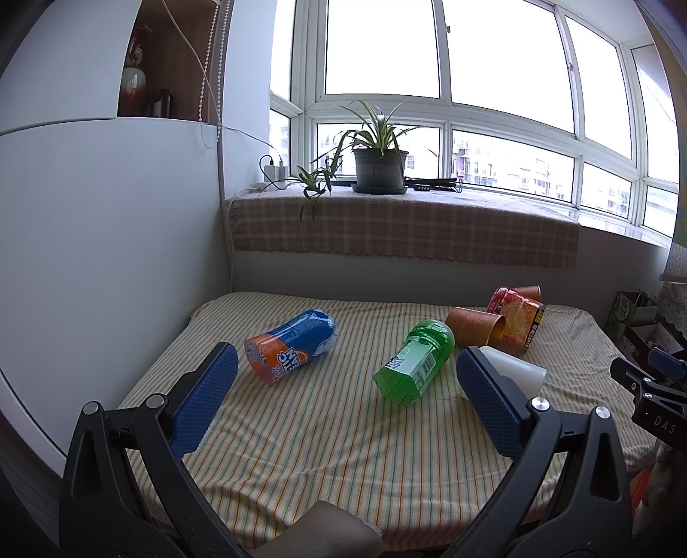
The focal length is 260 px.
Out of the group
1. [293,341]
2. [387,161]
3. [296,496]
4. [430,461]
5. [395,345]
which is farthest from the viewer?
[387,161]

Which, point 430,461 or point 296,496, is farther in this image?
point 430,461

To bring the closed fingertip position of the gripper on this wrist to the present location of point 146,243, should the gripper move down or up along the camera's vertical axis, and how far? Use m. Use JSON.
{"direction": "up", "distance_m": 0.086}

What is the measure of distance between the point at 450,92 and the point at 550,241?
0.95 m

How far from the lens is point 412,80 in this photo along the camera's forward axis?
1.02m

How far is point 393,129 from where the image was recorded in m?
0.58

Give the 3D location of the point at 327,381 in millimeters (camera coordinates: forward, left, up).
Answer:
(321, 22, -140)

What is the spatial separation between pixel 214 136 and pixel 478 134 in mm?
1200

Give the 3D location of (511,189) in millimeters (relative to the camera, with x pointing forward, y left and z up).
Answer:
(1162, -894, 445)

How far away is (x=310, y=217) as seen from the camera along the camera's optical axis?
0.57 metres

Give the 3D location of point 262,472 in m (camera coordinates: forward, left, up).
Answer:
(0.191, 0.079, -0.192)

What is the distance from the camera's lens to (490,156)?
1.12m

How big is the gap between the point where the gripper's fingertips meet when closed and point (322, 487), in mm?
169

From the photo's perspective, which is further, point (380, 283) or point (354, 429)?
point (380, 283)

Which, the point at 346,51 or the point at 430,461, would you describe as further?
the point at 346,51

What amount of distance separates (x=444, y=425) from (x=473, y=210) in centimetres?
44.5

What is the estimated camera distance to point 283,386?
12.07 inches

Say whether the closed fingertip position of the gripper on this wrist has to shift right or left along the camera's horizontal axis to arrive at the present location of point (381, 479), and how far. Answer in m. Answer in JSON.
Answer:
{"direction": "right", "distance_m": 0.034}

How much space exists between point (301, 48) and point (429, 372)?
143.6 cm

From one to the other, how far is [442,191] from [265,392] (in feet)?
2.64

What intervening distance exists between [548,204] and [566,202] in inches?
6.65

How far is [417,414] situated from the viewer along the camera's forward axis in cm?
26.4

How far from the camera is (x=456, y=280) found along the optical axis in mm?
579

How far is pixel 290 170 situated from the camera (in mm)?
1180

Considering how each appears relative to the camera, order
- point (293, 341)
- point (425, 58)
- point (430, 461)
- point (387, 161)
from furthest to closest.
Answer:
point (425, 58), point (387, 161), point (293, 341), point (430, 461)

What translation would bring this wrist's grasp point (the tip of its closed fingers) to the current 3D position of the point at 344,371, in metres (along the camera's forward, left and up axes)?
(0.209, 0.000, -0.097)

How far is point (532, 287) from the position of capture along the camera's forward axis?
0.41 metres
